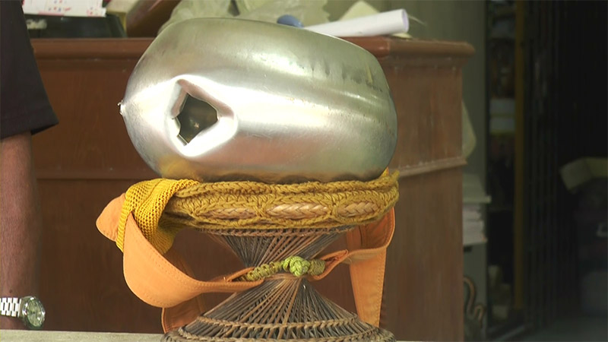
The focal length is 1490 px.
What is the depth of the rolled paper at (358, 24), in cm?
226.9
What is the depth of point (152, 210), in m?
1.337
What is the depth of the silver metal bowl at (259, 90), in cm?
129.2
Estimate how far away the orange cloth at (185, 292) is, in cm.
139.0
